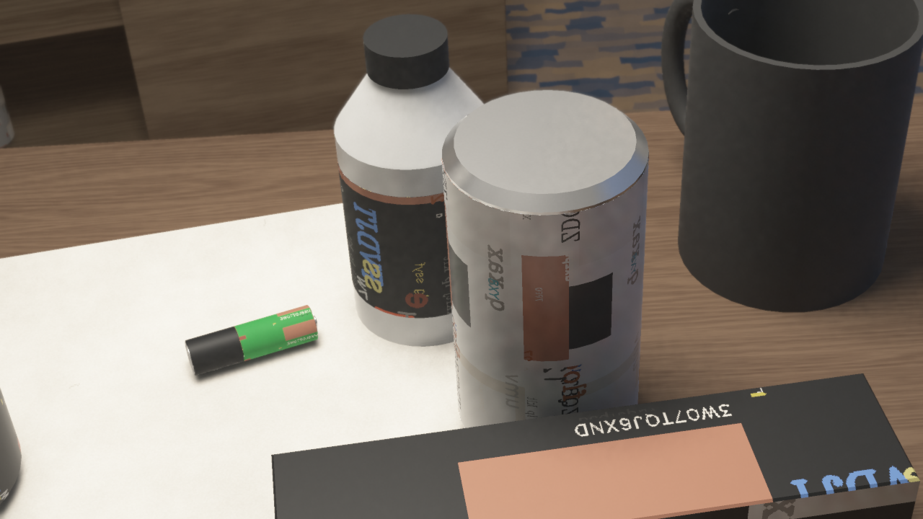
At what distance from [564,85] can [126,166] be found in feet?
4.09

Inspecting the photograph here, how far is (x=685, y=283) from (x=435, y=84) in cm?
14.7

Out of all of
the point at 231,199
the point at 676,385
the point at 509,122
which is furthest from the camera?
the point at 231,199

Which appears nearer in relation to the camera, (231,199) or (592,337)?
(592,337)

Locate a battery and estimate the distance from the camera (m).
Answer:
(252,339), 0.552 m

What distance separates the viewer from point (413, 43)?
50.2cm

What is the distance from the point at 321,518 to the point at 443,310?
0.422 feet

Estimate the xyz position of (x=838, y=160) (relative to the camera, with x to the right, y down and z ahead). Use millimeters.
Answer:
(138, -36, 524)

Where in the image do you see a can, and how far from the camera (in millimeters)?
(545, 256), 442 millimeters

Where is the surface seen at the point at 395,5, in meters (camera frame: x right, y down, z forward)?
(-0.077, -0.295, 1.662)

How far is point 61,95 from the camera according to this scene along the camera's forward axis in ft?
6.20

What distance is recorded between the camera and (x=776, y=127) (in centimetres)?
51.8

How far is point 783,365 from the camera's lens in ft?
1.79

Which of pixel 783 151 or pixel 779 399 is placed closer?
pixel 779 399

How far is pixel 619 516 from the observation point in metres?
0.44

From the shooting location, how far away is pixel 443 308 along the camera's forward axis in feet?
1.81

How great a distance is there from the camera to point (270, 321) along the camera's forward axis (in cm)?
55.6

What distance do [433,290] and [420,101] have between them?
7.7cm

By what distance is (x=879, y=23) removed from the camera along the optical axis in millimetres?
559
